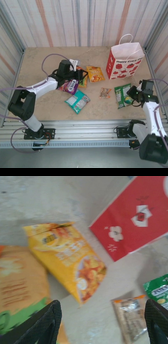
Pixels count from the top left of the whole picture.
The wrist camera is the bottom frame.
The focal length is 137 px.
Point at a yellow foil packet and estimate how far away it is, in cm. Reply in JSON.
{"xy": [65, 258], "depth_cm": 22.3}
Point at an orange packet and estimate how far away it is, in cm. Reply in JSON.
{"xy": [15, 277], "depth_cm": 17.5}
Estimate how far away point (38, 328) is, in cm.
6.8
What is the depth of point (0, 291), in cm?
16.2
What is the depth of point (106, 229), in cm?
30.8
